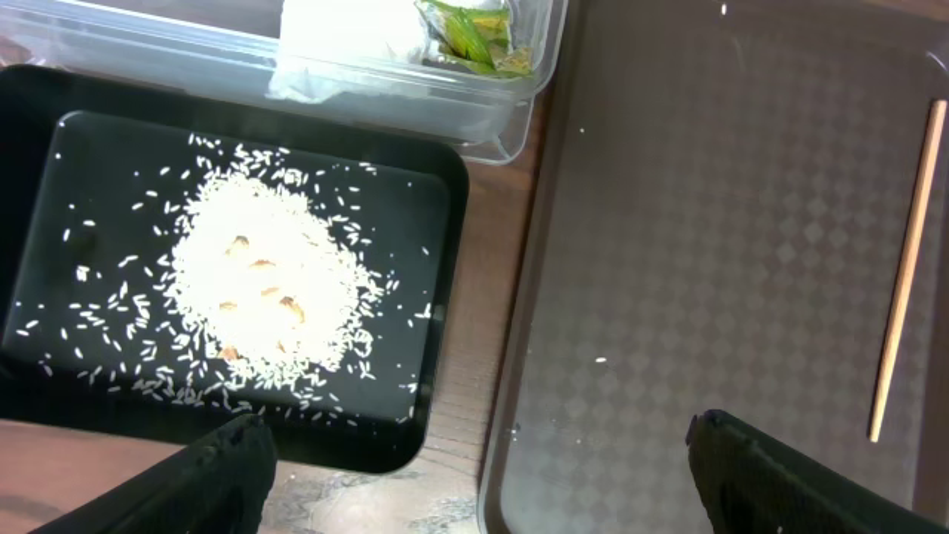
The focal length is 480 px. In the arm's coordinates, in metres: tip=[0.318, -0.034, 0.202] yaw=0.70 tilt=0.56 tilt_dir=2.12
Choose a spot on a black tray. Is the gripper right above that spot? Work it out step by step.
Black tray: at (80, 120)
Spot straight below the gripper: (445, 353)
Offset right in the picture ≈ -0.232 m
Offset up in the picture ≈ 0.144 m
Picture right, in the arm's axes = (cos(yaw), sin(yaw)) = (cos(0.70), sin(0.70)) = (0.765, 0.644)
Picture up, in the arm's axes = (-sin(yaw), cos(yaw)) = (-0.644, 0.765)
Move = offset right × picture right + offset up × picture up = -0.232 × (0.765, 0.644) + 0.144 × (-0.644, 0.765) = (-0.270, -0.039) m
Goal = tip + move = (0.318, -0.034) + (-0.270, -0.039) = (0.048, -0.073) m
Length of the move = √((-0.270)² + (-0.039)²) = 0.273 m
Lined up (within 0.02 m)? 0.273 ≥ 0.02, so no
